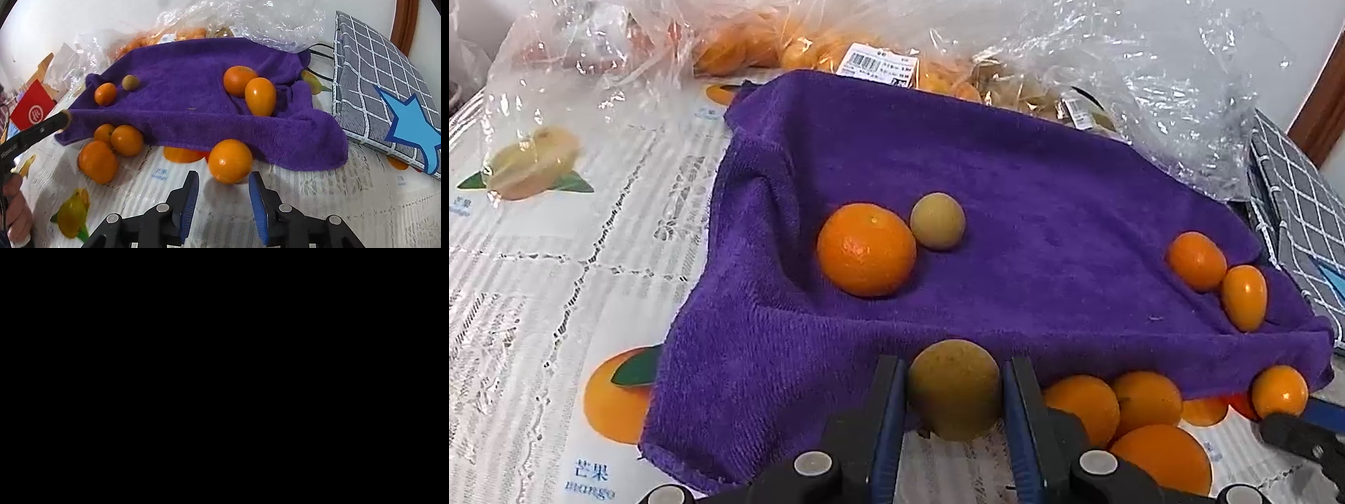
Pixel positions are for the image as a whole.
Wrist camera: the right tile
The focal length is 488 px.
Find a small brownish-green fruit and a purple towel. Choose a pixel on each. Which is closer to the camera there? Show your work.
Small brownish-green fruit: pixel (936, 219), depth ≈ 22.7 cm
Purple towel: pixel (1023, 205), depth ≈ 30.3 cm
Compare the depths: 22.7 < 30.3
Closer to the camera: small brownish-green fruit
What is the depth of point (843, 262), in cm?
18.5
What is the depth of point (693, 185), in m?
0.225
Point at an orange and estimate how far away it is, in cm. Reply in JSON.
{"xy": [865, 250], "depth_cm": 18.6}
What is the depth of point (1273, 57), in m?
0.325
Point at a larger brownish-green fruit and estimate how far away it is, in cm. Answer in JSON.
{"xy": [954, 388], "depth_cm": 11.4}
